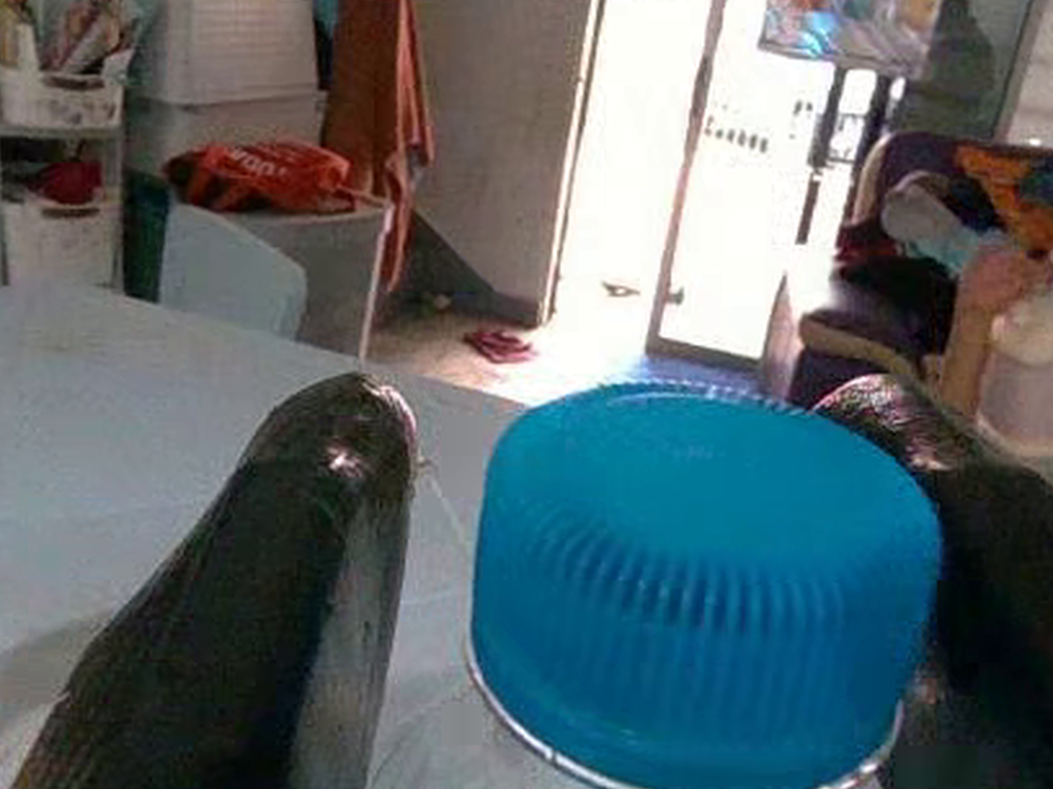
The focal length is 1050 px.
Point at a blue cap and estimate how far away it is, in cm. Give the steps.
Pixel: (711, 565)
Endpoints: (479, 561), (922, 632)
Size in pixels = √((922 − 479)² + (632 − 561)²) = 449 px
Actual size ≈ 2.8 cm
Depth = focal length × actual size ÷ size in pixels = 1050 × 2.8 ÷ 449 = 6.5 cm
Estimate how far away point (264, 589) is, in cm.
6.3
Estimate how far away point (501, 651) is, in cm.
6.7
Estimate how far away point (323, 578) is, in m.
0.066
